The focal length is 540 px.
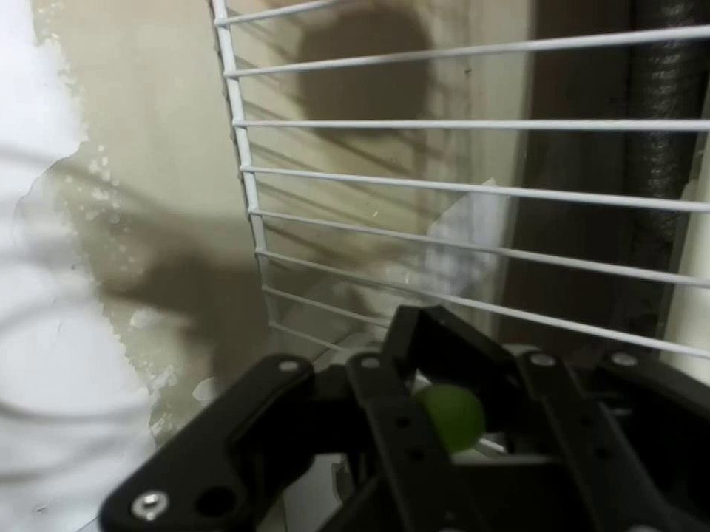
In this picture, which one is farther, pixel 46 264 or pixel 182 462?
pixel 46 264

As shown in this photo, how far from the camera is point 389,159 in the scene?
0.475 meters

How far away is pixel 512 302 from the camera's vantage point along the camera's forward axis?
0.759 metres

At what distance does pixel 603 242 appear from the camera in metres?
1.062

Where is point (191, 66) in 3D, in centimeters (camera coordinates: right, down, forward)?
(-9.2, -11.2, 30.0)

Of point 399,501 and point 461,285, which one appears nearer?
point 399,501

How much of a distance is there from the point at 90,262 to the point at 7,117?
3.12 inches

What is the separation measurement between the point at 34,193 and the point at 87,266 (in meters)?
0.045

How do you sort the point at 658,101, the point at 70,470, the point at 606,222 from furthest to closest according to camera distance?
the point at 606,222 → the point at 658,101 → the point at 70,470

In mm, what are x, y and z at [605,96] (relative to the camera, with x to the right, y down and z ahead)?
(412, -280, 924)

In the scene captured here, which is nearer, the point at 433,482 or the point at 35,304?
the point at 433,482

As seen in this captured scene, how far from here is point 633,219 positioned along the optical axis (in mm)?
1138

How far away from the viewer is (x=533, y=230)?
2.531 feet

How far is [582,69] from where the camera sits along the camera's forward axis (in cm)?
81.3

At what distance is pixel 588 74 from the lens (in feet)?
2.759

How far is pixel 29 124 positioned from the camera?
0.244m

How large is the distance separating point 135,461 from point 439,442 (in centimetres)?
28.1

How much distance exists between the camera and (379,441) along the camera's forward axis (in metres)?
0.093

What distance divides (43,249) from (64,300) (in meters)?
0.029

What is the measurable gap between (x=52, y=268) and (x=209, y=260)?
0.309ft

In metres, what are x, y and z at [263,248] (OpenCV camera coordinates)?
(-0.057, -0.011, 0.334)

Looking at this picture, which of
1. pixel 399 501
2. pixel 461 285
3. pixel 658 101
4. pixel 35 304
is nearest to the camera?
pixel 399 501

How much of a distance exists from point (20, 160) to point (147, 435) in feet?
0.565
